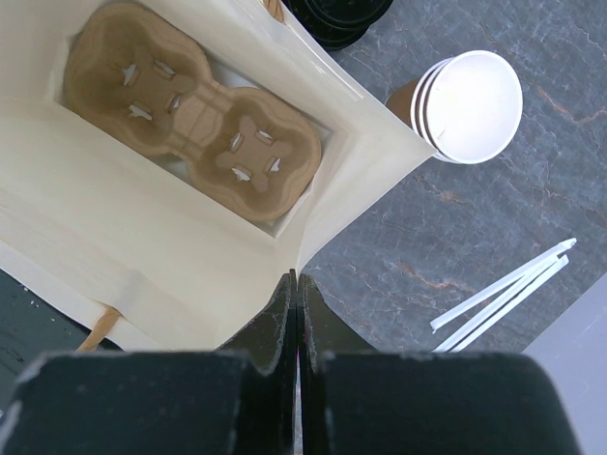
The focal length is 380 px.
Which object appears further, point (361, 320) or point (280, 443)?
point (361, 320)

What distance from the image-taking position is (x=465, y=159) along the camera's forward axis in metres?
0.31

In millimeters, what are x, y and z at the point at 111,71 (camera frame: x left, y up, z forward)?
(152, 124, 296)

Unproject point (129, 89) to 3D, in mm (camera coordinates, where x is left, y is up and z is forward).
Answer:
(142, 112, 305)

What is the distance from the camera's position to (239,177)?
1.084 feet

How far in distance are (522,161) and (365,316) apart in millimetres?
272

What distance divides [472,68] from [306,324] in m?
0.28

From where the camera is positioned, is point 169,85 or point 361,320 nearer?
point 169,85

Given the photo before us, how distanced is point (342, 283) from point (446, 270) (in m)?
0.14

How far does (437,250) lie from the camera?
464 millimetres

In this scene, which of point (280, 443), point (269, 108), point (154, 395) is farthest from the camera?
point (269, 108)

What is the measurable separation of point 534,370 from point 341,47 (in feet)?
1.22

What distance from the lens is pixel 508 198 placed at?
0.47 metres

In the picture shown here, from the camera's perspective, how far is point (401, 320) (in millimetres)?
474

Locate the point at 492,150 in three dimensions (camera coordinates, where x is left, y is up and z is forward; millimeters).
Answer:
(-159, 65, 316)

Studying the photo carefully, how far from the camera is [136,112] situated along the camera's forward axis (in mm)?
312

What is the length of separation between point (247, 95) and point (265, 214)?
0.10 meters

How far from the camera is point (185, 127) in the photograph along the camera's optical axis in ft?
1.01

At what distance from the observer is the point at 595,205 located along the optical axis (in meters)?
0.51

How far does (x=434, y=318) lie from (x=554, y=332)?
0.21 metres

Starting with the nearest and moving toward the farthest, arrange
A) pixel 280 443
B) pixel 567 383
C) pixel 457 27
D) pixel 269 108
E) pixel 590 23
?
1. pixel 280 443
2. pixel 269 108
3. pixel 457 27
4. pixel 590 23
5. pixel 567 383

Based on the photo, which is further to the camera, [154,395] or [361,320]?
[361,320]

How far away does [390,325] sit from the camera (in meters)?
0.47
